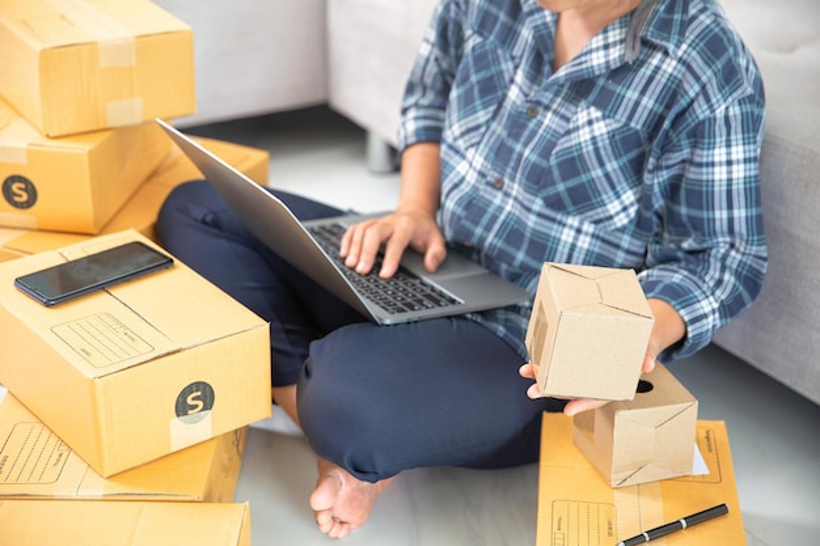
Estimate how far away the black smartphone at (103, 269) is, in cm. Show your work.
Edges: (26, 294), (162, 252)
Actual size across the view ~ 15.0 cm
Size in the image = sqrt((162 - 26)**2 + (294 - 252)**2) = 142 px
Focal length ~ 1070 px
Depth = focal length * actual size / size in the image = 1070 * 15.0 / 142 = 113.0 cm
